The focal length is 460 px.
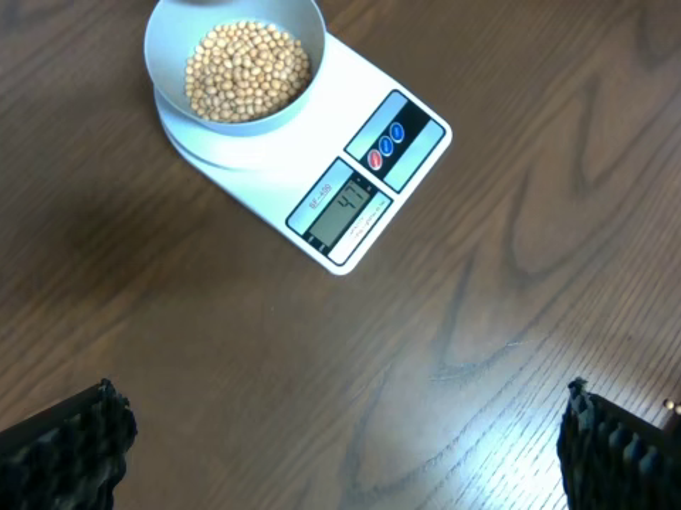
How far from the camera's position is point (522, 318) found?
361 millimetres

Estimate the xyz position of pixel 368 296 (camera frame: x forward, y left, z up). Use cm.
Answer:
(36.2, -2.2, -3.3)

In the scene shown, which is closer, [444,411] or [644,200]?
[444,411]

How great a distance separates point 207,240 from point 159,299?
5.9 centimetres

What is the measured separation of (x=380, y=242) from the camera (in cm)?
36.9

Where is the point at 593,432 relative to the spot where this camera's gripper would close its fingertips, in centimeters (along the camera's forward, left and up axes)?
(-0.9, -4.8, 0.0)

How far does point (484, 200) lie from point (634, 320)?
15.4 centimetres

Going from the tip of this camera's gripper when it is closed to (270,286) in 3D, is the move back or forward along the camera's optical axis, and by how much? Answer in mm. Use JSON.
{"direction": "forward", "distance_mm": 267}

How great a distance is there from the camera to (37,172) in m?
0.38

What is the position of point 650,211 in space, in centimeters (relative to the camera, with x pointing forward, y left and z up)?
(37.8, -26.0, 3.6)

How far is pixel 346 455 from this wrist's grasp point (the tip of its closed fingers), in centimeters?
27.1

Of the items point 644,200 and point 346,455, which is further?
point 644,200

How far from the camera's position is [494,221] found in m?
0.37

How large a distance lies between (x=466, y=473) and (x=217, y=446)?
0.608 ft

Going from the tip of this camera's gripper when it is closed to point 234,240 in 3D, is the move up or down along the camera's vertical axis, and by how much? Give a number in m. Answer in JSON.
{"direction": "up", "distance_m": 0.045}

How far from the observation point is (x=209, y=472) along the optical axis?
1.107 feet

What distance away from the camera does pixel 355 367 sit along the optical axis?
1.155 ft

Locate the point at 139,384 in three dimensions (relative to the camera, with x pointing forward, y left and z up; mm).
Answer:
(348, 151, -98)

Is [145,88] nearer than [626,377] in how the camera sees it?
No

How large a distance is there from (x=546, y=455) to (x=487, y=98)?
0.960ft

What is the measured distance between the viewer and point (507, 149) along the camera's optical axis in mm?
386

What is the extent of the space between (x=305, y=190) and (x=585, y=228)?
0.758ft

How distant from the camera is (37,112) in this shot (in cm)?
38.4

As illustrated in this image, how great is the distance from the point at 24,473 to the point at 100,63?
410 mm

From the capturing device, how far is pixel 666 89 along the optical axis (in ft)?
1.31
